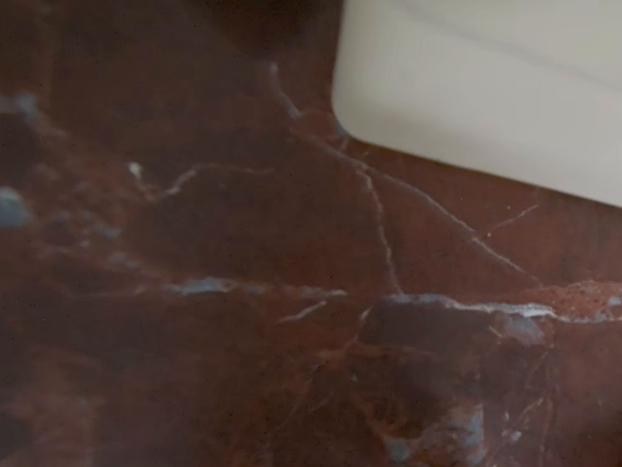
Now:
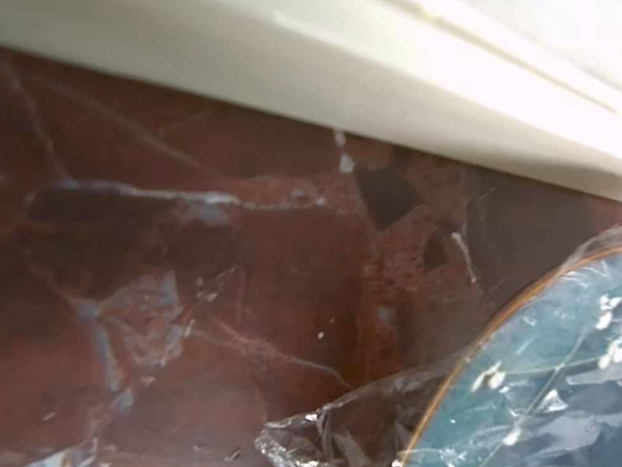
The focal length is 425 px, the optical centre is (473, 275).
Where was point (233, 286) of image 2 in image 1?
[538, 422]
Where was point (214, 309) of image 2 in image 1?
[517, 452]
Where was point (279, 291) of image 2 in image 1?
[583, 429]
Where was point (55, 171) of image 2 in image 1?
[390, 284]
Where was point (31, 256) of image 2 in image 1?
[356, 385]
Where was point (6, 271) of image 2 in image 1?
[333, 403]
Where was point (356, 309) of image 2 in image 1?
out of view
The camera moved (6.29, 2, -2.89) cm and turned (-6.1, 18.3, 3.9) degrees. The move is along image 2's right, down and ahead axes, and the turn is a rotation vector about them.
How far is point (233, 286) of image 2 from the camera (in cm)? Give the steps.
In image 1: (538, 422)
Lens distortion: small, but non-square pixels can throw off triangulation
Depth: about 14.1 cm
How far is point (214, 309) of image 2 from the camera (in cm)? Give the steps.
In image 1: (517, 452)
Lens distortion: small, but non-square pixels can throw off triangulation
Depth: about 13.8 cm
